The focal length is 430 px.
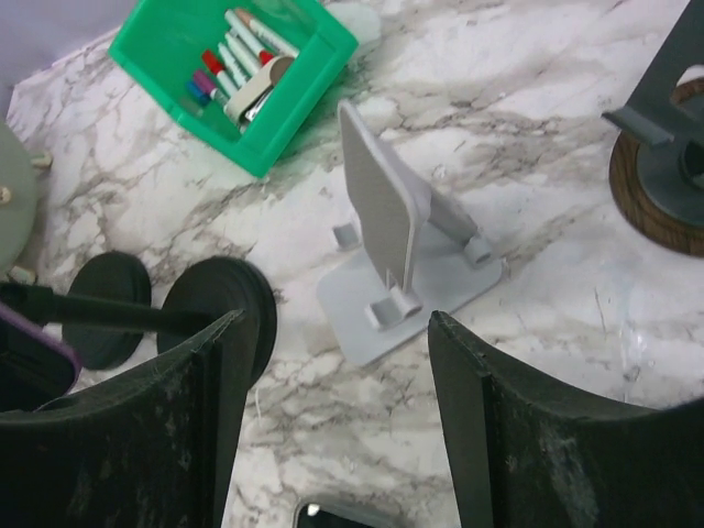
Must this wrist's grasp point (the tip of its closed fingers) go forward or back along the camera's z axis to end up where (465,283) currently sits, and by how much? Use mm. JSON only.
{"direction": "forward", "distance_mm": 102}

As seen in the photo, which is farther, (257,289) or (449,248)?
(257,289)

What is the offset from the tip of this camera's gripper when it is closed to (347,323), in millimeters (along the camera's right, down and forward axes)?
(0, 17, 132)

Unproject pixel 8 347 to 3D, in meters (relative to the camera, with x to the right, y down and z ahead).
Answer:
(-0.136, 0.031, 0.167)

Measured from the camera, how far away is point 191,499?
0.095 meters

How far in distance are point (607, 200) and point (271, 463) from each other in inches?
10.27

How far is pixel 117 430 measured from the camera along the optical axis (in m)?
0.066

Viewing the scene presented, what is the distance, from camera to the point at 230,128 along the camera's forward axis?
1.193 ft

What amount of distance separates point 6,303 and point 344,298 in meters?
0.181

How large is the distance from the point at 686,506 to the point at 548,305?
20.4 centimetres

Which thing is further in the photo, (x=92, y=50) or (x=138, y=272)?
(x=92, y=50)

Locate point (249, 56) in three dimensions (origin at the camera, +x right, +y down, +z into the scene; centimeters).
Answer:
(-9.2, -18.3, 37.1)

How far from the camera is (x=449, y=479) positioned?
0.234m

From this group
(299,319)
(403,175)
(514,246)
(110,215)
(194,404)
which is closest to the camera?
(194,404)

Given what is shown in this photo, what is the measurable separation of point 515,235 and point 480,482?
0.180 m

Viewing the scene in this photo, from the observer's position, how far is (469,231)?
228mm

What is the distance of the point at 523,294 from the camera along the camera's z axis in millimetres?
236

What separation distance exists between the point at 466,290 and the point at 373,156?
125 millimetres

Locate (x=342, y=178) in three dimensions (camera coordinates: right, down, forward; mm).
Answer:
(-9, -64, 311)

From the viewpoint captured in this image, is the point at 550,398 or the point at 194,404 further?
the point at 194,404

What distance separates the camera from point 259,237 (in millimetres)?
337

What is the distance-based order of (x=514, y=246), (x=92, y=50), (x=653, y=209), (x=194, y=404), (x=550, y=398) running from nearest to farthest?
1. (x=550, y=398)
2. (x=194, y=404)
3. (x=653, y=209)
4. (x=514, y=246)
5. (x=92, y=50)

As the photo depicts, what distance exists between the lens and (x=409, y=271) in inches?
7.08

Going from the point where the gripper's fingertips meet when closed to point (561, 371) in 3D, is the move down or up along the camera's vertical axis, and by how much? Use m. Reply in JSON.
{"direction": "down", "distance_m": 0.034}

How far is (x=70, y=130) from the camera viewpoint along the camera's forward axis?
1.724 ft

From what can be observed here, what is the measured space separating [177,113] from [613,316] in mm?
292

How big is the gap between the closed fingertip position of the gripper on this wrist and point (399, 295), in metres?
0.072
